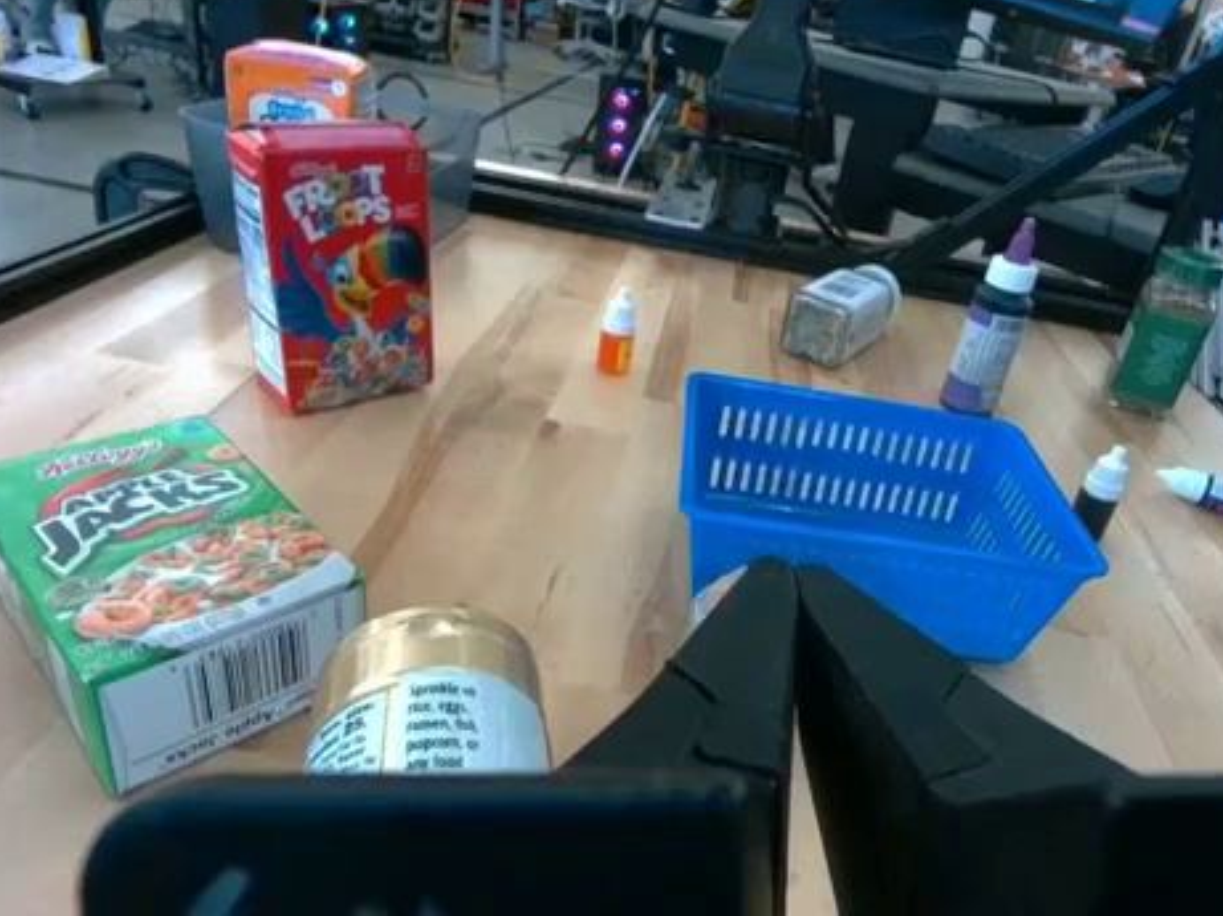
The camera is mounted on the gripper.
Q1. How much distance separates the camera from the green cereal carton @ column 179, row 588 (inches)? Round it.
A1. It's roughly 10 in from the lens.

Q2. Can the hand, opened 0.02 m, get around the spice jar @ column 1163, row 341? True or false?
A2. False.

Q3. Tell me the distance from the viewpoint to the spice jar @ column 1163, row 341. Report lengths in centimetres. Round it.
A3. About 61 cm from the camera.

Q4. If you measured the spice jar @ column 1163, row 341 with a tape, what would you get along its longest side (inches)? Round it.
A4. 5 in.

